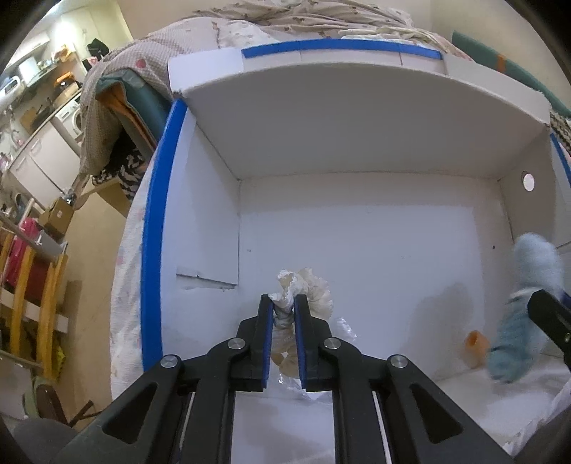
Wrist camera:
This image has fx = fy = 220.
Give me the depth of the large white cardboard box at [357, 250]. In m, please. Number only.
0.183
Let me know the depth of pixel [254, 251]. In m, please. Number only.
0.199
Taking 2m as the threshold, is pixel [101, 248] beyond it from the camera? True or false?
false
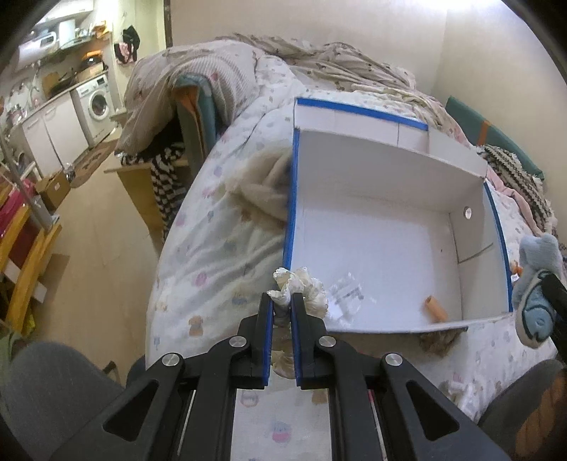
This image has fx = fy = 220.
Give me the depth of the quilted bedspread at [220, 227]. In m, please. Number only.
0.335
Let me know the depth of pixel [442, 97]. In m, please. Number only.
1.093
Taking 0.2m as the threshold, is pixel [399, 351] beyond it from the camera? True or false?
true
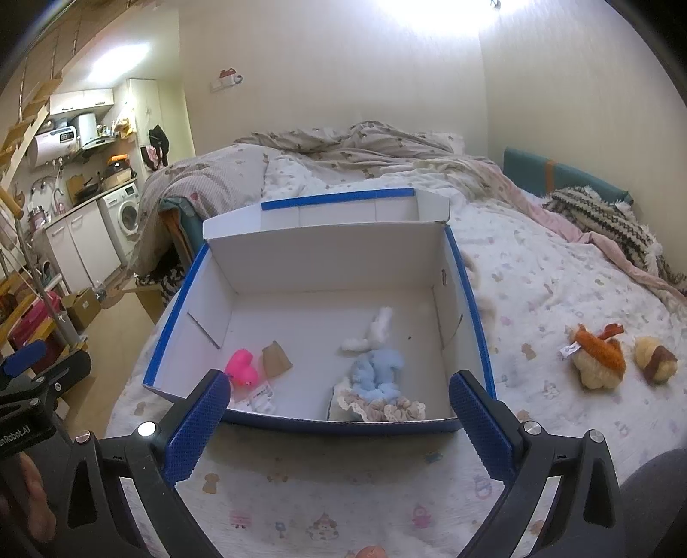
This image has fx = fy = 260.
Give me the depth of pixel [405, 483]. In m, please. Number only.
0.211
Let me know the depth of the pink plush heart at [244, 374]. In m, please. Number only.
0.307
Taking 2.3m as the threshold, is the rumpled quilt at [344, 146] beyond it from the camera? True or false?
false
